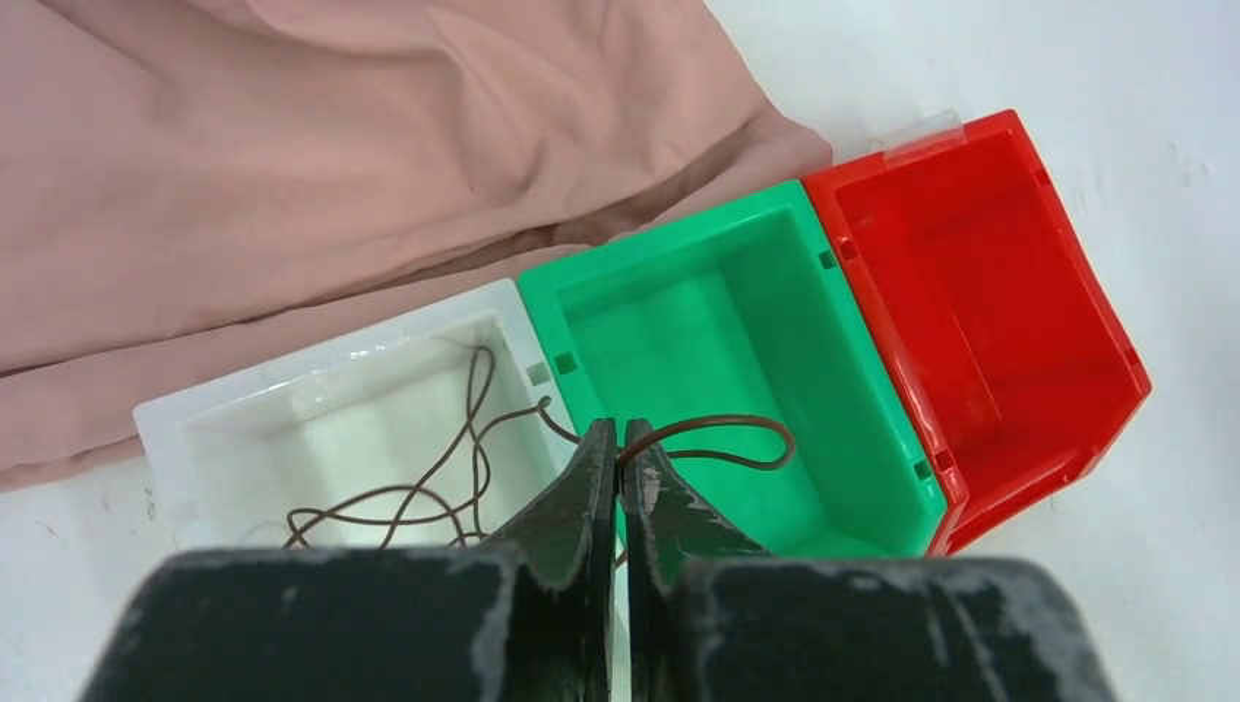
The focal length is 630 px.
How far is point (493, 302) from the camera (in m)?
0.214
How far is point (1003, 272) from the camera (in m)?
0.308
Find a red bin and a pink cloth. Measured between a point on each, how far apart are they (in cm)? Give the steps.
Red bin: pixel (1000, 340), depth ≈ 32.4 cm
Pink cloth: pixel (290, 164), depth ≈ 26.1 cm
Difference in the image plane ≈ 34.1 cm
Depth difference = 32.4 − 26.1 = 6.3 cm
Total distance = √(difference in the image plane² + depth difference²) = √(34.1² + 6.3²) = 34.7 cm
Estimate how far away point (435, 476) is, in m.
0.272
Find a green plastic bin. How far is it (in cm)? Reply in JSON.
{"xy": [699, 322], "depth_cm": 31.2}
